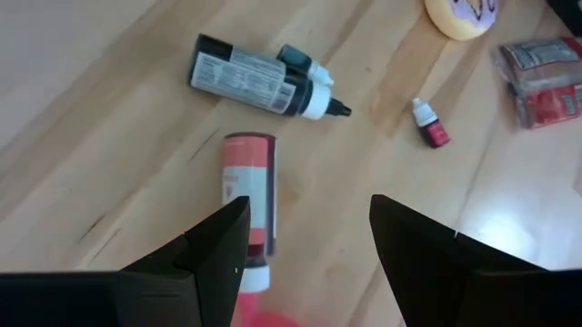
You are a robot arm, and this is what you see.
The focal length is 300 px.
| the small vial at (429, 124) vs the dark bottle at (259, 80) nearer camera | The dark bottle |
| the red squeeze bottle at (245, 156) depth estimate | 18.2 centimetres |
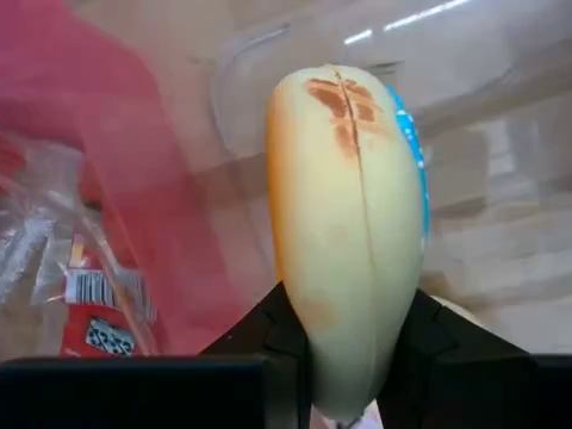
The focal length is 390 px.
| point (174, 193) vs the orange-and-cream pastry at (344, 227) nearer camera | The orange-and-cream pastry at (344, 227) |
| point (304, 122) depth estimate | 7.1 centimetres |
